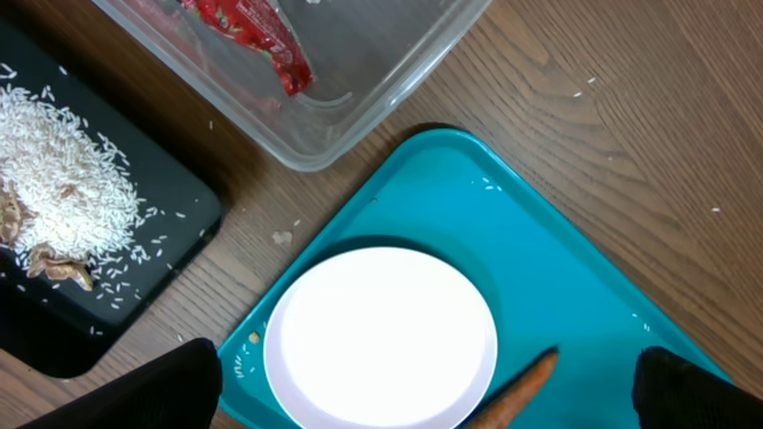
Q1. In the approach direction, what's the distance between the fingertips and the red wrapper near (235,10)? Answer in cm. Round it.
A1. Counting only the direction the gripper points, the red wrapper near (235,10) is ahead of the jaw tips by 22 cm.

Q2. In the approach direction, what's the distance between the fingertips and the tray near (444,203)? Answer in cm. Round it.
A2. Counting only the direction the gripper points, the tray near (444,203) is ahead of the jaw tips by 24 cm.

Q3. In the approach direction, what's the distance between the fingertips and the carrot near (515,394)? Answer in cm. Round it.
A3. Counting only the direction the gripper points, the carrot near (515,394) is ahead of the jaw tips by 20 cm.

Q4. how far should the hand go to the side and up or down to be in front of the carrot near (515,394)
Answer in cm. Round it.
A4. Aligning the claw with the carrot near (515,394) in the end effector's frame takes 8 cm to the right and 24 cm down.

Q5. To get the tool pointing straight at the red wrapper near (235,10), which way do I go and by how much? Answer in cm. Round it.
A5. The end effector points straight at the red wrapper near (235,10) after shifting 12 cm to the left and 7 cm up.

